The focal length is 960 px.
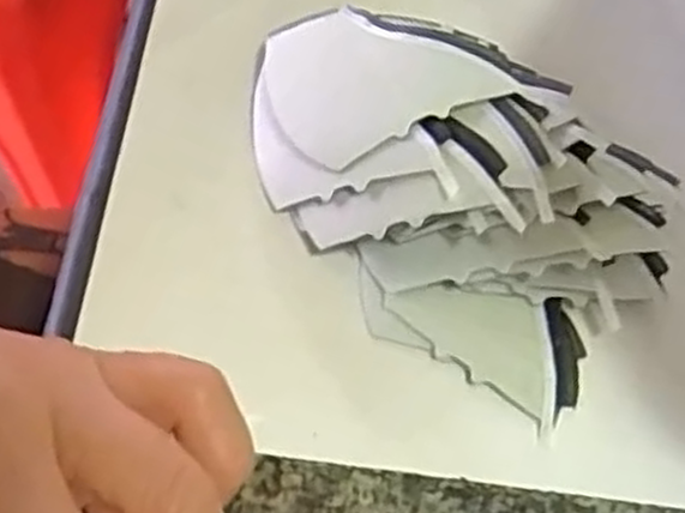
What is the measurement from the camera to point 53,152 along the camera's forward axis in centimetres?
80.2

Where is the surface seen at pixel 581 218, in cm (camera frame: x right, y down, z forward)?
(7.6, -1.2, 30.1)

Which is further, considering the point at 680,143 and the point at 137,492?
the point at 680,143

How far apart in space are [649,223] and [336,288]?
0.339 feet

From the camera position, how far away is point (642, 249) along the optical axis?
29.6cm

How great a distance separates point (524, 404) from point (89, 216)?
0.531 ft

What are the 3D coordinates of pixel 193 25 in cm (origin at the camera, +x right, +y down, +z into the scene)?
(-5.8, -8.9, 37.3)

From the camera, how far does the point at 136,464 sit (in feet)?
0.62

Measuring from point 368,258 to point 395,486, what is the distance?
0.281 feet

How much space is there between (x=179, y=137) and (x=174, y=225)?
1.45 inches

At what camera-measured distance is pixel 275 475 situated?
26.1 cm

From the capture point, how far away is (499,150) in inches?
11.49

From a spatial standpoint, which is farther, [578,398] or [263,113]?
[263,113]

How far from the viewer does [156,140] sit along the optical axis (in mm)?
344

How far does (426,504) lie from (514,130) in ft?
0.38

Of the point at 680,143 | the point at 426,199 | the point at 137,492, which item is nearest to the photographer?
the point at 137,492

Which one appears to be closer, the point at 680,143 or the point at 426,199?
the point at 426,199

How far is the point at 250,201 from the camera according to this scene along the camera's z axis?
334 mm

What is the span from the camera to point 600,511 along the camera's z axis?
256 millimetres

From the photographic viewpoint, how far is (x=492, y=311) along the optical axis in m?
0.31

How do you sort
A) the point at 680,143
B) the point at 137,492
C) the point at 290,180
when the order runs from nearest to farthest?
the point at 137,492
the point at 290,180
the point at 680,143

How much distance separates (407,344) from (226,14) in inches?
6.03

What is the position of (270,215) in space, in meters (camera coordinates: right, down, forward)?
(-0.025, -0.014, 0.331)
